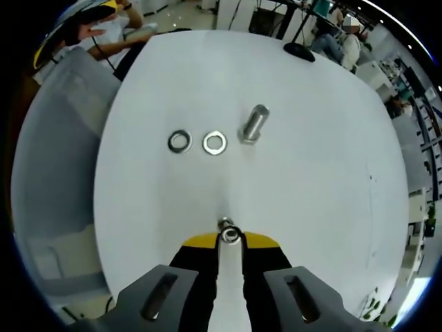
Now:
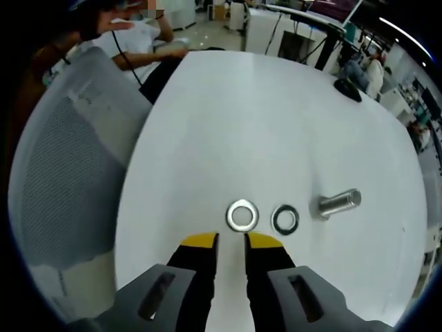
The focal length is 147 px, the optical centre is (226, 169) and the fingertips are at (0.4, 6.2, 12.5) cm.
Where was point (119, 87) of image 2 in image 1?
[97, 74]
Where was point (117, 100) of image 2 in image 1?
[96, 84]
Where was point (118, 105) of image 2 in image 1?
[97, 88]
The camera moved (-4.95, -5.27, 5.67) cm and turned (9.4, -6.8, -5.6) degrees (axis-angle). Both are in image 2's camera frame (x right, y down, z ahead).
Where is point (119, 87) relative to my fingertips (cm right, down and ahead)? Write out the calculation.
Match in image 1: (97, 74)
Lens distortion: too large to triangulate
Estimated depth ≈ 15.4 cm
Right of the camera ≈ -16.5 cm
Down from the camera ≈ -12.6 cm
From the fingertips = (right, down, depth) - fingertips = (-16.5, -12.6, 15.4) - (0.4, 6.2, 12.5) = (-16.9, -18.8, 2.9) cm
If I closed now, would that point be between the fingertips? no
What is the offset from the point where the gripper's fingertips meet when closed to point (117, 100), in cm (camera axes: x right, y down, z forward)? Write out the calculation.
Match in image 1: (96, 84)
Lens distortion: too large to triangulate
Estimated depth ≈ 15.8 cm
Right of the camera ≈ -16.6 cm
Down from the camera ≈ -10.4 cm
From the fingertips = (right, down, depth) - fingertips = (-16.6, -10.4, 15.8) - (0.4, 6.2, 12.5) = (-17.0, -16.6, 3.3) cm
If I closed now, would that point be between the fingertips? no
